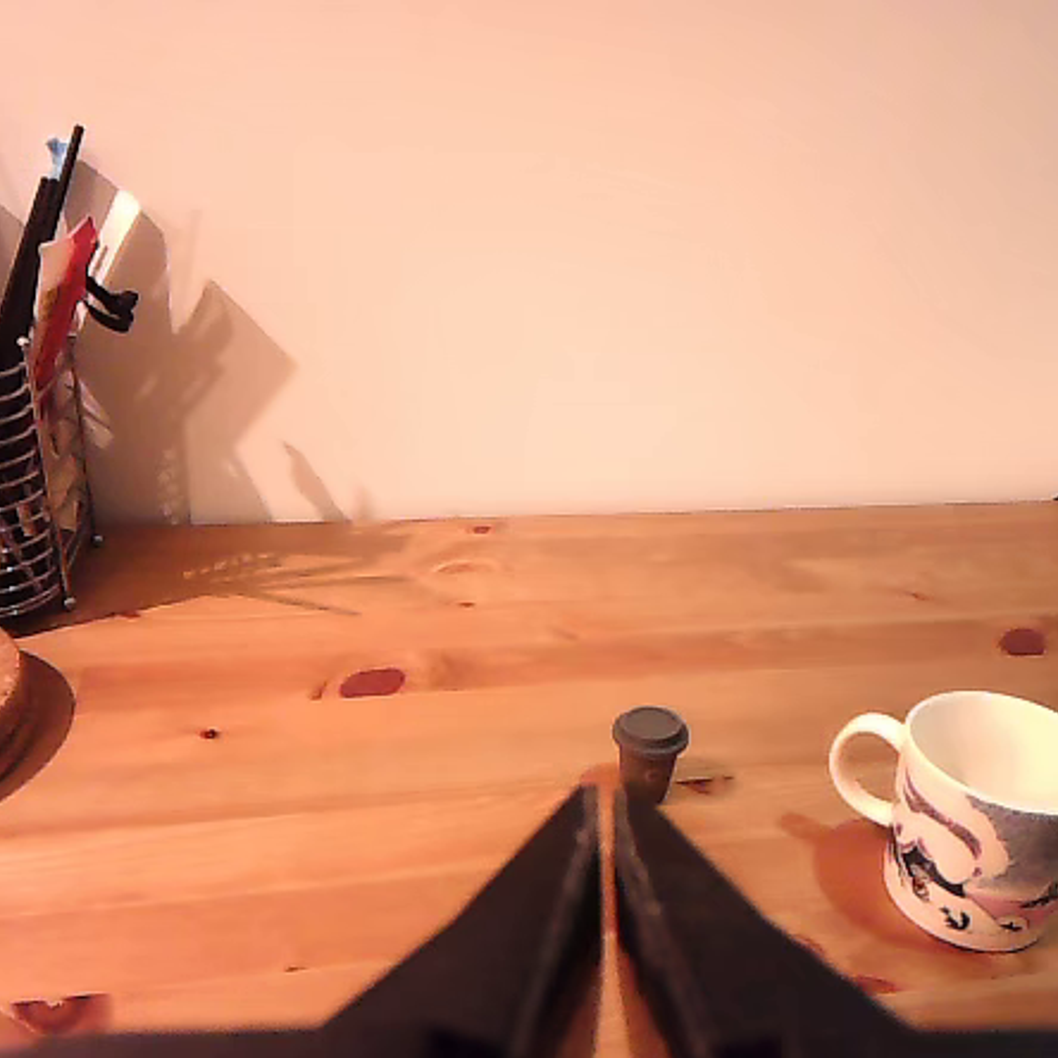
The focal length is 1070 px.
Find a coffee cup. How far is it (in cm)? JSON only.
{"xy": [975, 818], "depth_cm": 42.3}
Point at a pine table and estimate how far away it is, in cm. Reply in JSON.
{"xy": [318, 789], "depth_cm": 51.8}
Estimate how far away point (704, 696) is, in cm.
60.9
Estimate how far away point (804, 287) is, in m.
0.764
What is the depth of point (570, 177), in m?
0.693
